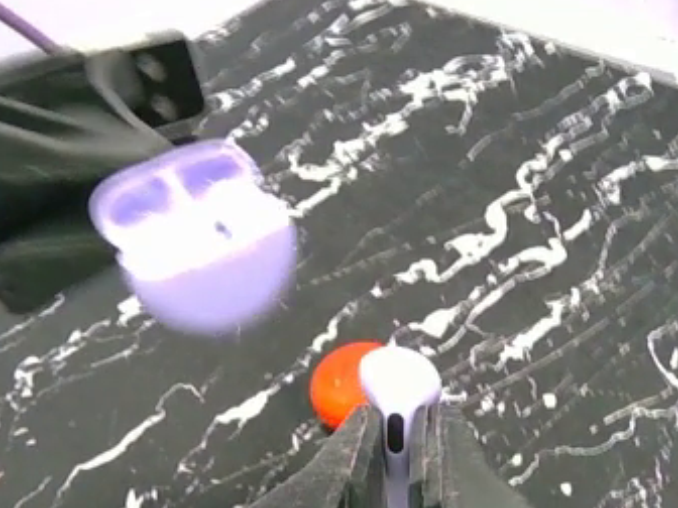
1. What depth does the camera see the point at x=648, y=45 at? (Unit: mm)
The point at x=648, y=45 is at a depth of 563 mm.
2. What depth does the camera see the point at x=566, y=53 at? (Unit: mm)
The point at x=566, y=53 is at a depth of 585 mm.
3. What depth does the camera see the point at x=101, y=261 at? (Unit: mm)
The point at x=101, y=261 is at a depth of 261 mm.
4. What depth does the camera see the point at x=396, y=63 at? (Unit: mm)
The point at x=396, y=63 is at a depth of 633 mm.
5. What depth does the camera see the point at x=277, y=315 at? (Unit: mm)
The point at x=277, y=315 is at a depth of 458 mm.
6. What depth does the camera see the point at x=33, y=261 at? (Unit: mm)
The point at x=33, y=261 is at a depth of 269 mm.
